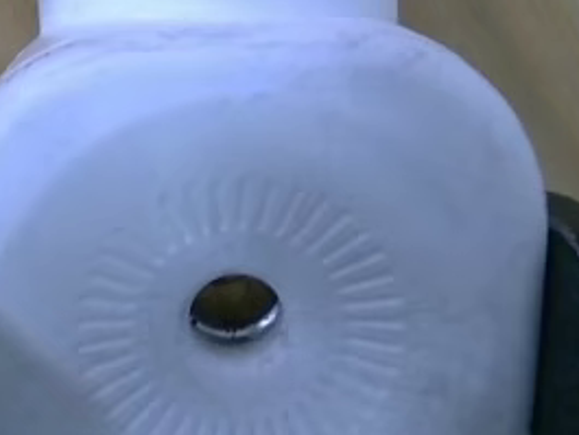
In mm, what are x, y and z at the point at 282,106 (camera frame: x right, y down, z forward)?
(-1, -9, 74)

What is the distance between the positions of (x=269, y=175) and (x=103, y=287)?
0.70 inches

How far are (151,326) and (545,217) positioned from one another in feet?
0.125

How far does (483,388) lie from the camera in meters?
0.085

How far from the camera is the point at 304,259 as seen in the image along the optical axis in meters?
0.079

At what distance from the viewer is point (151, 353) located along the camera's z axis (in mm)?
80

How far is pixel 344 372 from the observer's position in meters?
0.084

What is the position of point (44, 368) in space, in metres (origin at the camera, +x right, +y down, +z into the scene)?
(-0.022, 0.014, 0.078)

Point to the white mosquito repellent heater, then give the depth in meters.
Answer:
(237, 300), 0.084 meters

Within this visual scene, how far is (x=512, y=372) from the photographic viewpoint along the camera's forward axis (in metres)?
0.086

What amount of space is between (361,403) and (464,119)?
28 mm

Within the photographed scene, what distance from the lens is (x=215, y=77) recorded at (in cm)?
7.2

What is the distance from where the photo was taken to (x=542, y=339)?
0.088m

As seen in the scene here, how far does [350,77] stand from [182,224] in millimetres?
19

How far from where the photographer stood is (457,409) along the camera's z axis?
0.086m
